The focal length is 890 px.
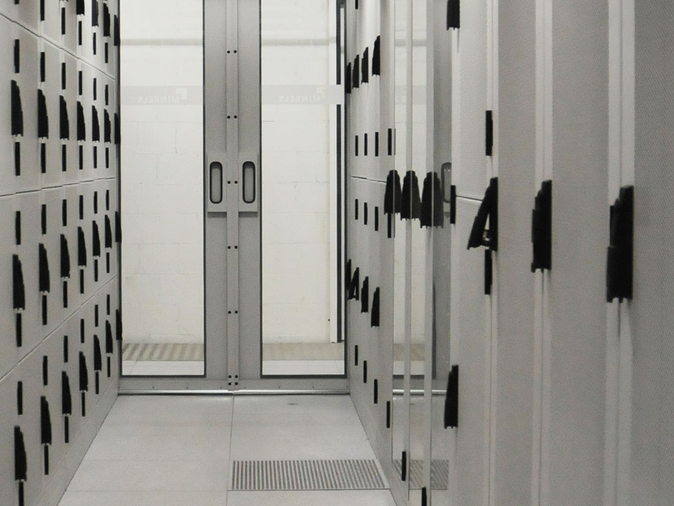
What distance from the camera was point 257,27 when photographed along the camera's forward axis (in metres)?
5.84

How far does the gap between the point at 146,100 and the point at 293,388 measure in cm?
218

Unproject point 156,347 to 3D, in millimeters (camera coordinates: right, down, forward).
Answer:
(-1229, 647, 5984)

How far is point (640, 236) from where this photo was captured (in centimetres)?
156

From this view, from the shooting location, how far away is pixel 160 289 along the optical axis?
591 cm

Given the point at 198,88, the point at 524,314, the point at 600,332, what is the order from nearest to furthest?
the point at 600,332
the point at 524,314
the point at 198,88

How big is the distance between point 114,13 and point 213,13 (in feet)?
2.23

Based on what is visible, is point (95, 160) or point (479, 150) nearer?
point (479, 150)

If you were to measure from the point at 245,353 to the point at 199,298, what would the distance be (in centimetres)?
49

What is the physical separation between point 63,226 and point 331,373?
271cm

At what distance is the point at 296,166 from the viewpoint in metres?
5.96

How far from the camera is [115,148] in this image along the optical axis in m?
5.55

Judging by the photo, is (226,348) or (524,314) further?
(226,348)

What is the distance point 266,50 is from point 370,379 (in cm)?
234

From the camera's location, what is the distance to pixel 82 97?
174 inches

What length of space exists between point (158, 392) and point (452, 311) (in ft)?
11.7

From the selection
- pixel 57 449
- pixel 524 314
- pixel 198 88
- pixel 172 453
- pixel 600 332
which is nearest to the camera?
pixel 600 332

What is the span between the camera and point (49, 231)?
361 cm

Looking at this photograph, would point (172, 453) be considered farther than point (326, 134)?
No

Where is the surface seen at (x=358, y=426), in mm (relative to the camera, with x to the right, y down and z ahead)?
(119, 1021, 5357)

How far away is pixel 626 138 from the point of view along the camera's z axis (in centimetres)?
158

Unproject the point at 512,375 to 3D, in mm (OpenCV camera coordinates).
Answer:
(423, 298, 2265)

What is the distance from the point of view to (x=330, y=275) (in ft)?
19.8
